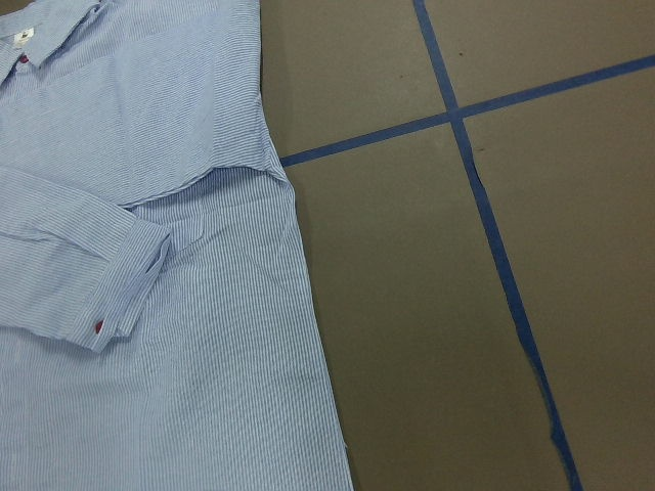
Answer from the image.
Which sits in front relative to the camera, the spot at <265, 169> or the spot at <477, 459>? the spot at <477, 459>
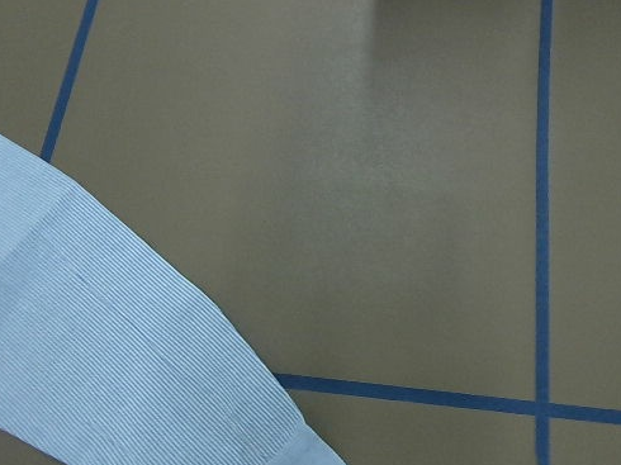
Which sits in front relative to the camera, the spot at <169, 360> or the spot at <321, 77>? the spot at <169, 360>
